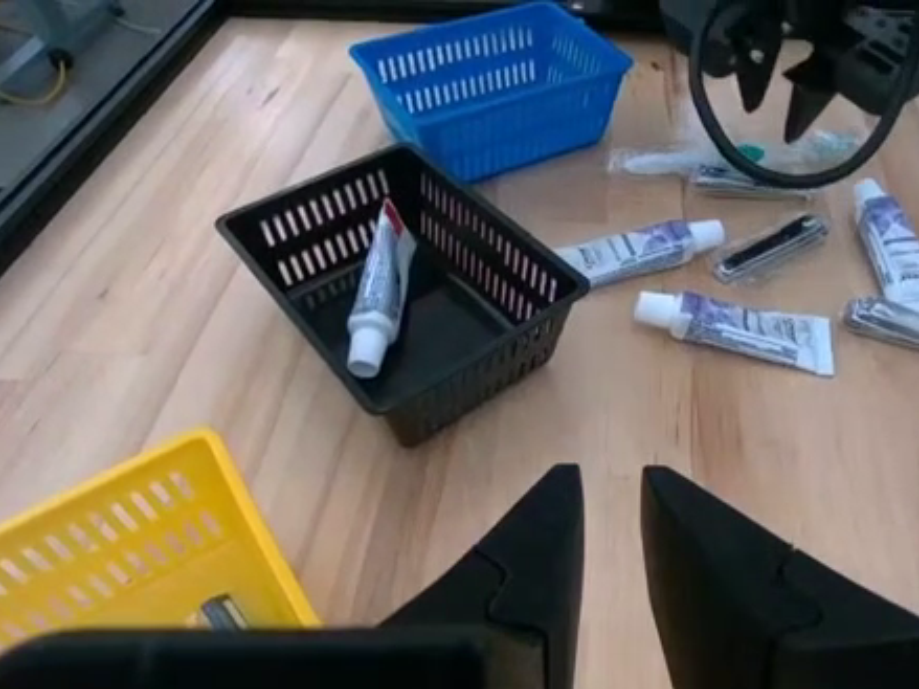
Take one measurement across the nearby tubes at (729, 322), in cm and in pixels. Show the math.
Real span ~ 10.3 cm
Edges: (637, 300), (831, 348)
Span in pixels = sqrt((831 - 637)**2 + (348 - 300)**2) = 200 px
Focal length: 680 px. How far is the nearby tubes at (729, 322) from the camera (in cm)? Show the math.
Distance = focal length * real span / span in pixels = 680 * 10.3 / 200 = 35.0 cm
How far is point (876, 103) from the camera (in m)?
0.340
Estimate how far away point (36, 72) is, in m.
2.364
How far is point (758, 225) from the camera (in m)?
0.413
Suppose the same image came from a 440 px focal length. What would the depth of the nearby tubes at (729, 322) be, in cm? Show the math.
Distance = focal length * real span / span in pixels = 440 * 10.3 / 200 = 22.7 cm
